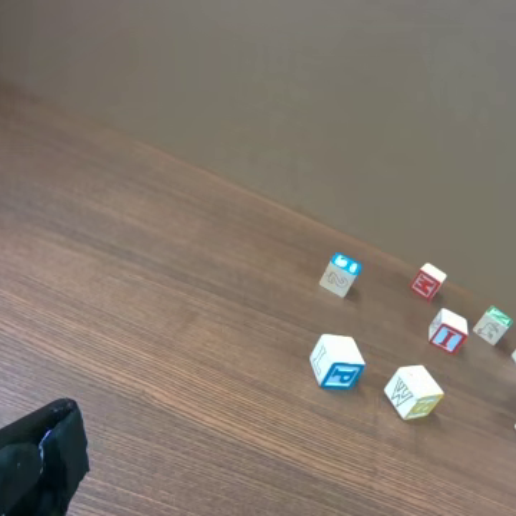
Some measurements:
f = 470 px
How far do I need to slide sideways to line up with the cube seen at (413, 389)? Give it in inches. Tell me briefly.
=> Around 3.1 inches to the right.
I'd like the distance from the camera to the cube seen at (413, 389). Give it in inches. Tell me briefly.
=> Looks like 14.4 inches.
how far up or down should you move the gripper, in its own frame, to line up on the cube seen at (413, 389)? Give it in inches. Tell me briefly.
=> It's 7.1 inches down.
